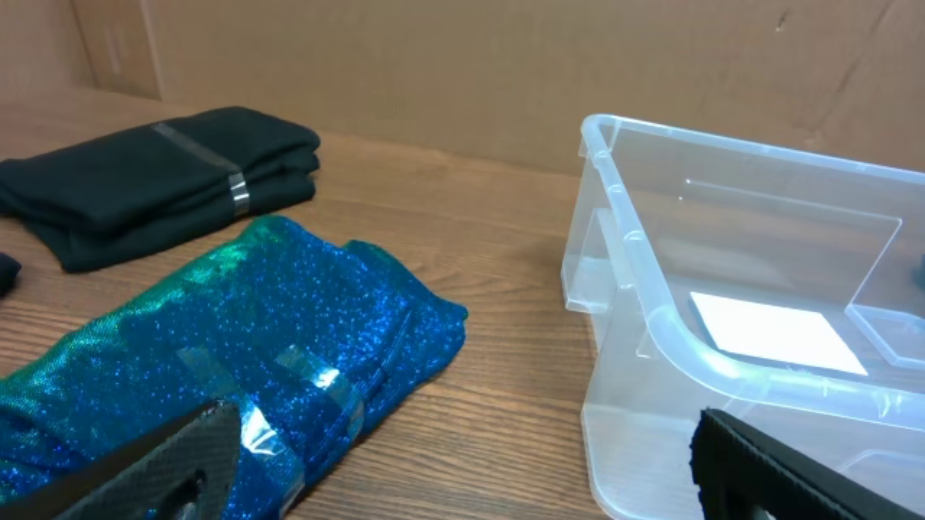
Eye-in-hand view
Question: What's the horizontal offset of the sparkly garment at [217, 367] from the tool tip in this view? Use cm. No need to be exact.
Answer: Something like 12cm left.

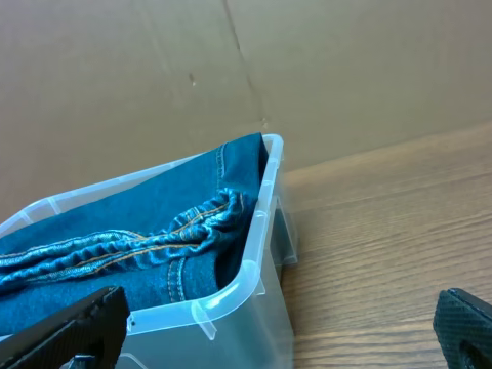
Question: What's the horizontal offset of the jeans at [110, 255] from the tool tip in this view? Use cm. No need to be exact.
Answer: Something like 13cm left.

